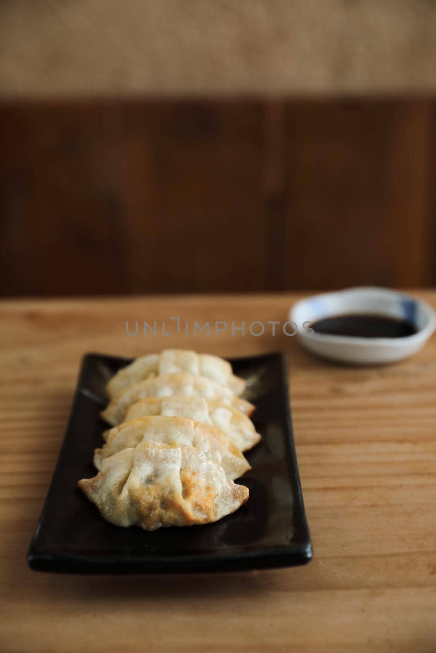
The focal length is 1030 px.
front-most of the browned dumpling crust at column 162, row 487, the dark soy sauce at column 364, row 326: browned dumpling crust
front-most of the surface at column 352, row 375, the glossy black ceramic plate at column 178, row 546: glossy black ceramic plate at column 178, row 546
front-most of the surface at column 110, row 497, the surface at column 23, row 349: surface at column 110, row 497
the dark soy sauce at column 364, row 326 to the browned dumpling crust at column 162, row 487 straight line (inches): 10.9
